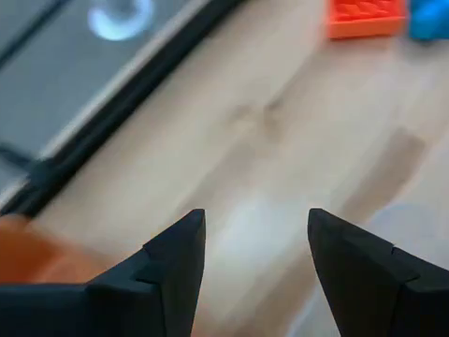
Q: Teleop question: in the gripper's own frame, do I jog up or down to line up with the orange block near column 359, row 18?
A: up
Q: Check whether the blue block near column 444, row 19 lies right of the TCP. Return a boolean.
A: true
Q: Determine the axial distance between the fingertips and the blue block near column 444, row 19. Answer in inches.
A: 7.3in
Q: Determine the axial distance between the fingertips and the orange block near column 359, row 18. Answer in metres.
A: 0.198m
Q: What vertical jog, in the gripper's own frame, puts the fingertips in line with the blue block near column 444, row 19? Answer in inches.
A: up by 3.5in
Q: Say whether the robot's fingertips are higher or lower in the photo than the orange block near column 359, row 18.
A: lower
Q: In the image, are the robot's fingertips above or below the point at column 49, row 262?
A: above
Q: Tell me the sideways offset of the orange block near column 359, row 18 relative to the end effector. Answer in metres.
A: right by 0.105m
